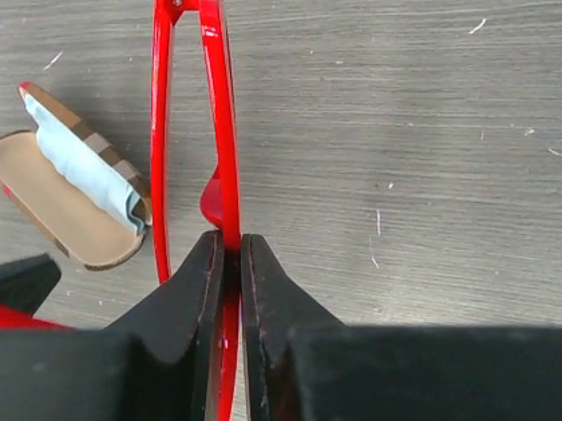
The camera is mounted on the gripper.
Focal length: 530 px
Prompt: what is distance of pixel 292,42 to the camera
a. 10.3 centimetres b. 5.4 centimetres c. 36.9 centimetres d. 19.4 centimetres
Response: c

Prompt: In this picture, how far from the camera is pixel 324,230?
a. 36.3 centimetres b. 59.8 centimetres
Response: a

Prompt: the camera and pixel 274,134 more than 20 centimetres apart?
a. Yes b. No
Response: a

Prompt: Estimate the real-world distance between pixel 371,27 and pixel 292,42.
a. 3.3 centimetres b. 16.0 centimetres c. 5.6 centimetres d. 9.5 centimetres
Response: c

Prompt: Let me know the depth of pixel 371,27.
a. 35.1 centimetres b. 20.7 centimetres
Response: a

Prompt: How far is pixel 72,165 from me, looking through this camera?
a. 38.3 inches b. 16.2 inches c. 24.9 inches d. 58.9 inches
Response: b

